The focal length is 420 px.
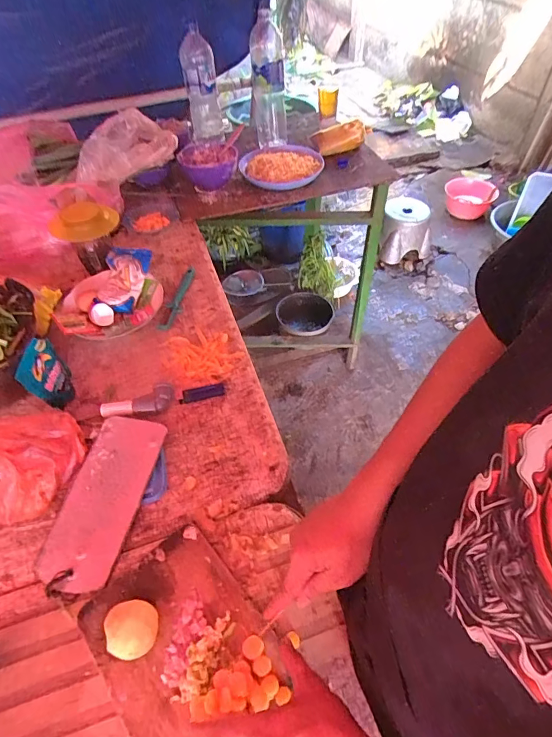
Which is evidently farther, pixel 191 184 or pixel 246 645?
pixel 191 184

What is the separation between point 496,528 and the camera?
0.751ft

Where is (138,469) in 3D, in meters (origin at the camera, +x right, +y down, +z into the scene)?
(-0.196, 0.144, 0.604)

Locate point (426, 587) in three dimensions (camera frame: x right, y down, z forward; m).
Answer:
(0.099, 0.145, 0.281)

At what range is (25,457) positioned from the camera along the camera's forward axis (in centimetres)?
56.3

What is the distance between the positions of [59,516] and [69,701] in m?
0.21

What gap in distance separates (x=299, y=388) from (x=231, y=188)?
844 mm

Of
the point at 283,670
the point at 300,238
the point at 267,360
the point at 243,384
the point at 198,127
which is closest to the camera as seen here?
the point at 283,670

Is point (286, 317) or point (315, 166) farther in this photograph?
point (286, 317)

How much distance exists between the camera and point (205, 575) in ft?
1.68

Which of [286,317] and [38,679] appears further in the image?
[286,317]

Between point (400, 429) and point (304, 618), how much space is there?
24.8 cm

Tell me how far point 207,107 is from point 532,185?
1.69 m

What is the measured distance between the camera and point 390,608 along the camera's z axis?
32.2cm

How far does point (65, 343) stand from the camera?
0.76 m

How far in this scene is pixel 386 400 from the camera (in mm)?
1645

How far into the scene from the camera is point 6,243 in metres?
0.90

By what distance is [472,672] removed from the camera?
0.24 meters

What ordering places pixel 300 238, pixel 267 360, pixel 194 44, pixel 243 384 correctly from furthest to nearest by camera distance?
pixel 300 238 → pixel 267 360 → pixel 194 44 → pixel 243 384

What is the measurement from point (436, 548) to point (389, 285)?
1898 millimetres

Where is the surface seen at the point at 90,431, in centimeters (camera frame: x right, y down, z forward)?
(-28.9, 9.8, 66.0)

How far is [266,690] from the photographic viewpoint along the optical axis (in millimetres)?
437

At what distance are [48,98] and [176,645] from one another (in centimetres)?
208.7
